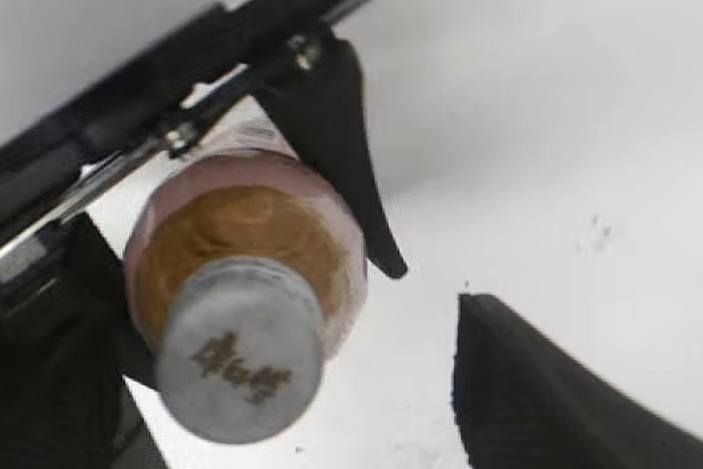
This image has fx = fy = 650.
vertical aim offset for the bottle, gripper frame = up 1.5 cm
the bottle forward distance from tips along the gripper's axis = 0.7 cm
the bottle offset left or right of the gripper = left 0.8 cm
left/right shift for the cap = left 0.9 cm
